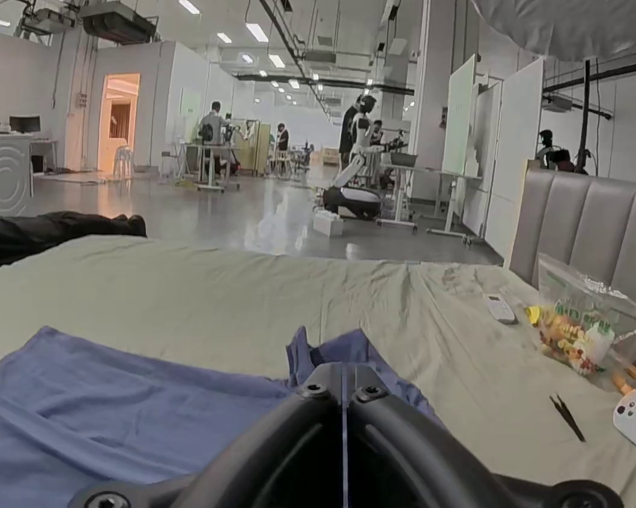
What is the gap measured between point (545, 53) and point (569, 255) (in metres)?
0.755

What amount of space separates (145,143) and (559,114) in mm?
10200

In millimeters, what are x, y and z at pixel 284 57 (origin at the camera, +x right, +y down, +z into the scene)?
(-853, -4508, 6979)

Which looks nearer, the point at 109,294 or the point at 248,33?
the point at 109,294

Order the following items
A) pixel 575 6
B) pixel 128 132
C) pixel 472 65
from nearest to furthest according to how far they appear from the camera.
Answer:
pixel 575 6, pixel 472 65, pixel 128 132

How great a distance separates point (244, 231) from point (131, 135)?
507.2cm

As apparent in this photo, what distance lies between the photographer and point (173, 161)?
645.5 cm

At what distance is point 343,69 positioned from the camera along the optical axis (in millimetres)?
6749

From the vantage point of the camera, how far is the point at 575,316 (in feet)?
1.516

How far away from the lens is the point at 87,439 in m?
0.311

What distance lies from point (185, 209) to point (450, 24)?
5.378 meters

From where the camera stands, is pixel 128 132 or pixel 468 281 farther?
pixel 128 132

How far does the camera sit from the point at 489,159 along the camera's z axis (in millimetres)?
3266

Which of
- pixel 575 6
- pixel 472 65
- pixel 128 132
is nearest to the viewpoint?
pixel 575 6

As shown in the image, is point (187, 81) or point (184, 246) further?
point (187, 81)

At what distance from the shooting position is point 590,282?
420 mm

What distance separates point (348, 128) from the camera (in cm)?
412.1

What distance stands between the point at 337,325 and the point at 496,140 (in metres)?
3.264

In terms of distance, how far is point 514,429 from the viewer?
37.9 cm

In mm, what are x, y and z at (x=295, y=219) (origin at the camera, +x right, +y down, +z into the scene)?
(-257, -390, 3900)

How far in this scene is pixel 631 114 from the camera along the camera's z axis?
195.27 inches

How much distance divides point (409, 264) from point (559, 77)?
30.834 ft

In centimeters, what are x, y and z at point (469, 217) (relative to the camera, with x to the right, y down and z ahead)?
(183.0, -42.3, 382.3)
